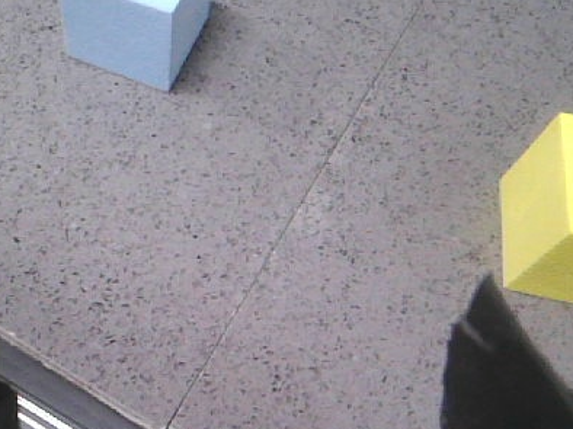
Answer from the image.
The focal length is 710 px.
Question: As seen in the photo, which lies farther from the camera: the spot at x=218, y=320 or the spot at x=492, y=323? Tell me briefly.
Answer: It would be the spot at x=218, y=320.

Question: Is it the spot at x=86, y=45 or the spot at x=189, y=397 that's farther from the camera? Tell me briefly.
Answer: It's the spot at x=86, y=45.

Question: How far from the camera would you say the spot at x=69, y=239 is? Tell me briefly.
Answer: The spot at x=69, y=239 sits about 0.321 metres away.

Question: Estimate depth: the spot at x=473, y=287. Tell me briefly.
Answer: That's 0.351 metres.

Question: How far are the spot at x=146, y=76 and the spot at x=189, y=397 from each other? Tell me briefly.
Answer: I'd say 0.164 metres.

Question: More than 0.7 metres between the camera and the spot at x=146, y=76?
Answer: no

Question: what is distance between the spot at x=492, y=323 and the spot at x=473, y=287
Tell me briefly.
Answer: Approximately 0.240 metres.

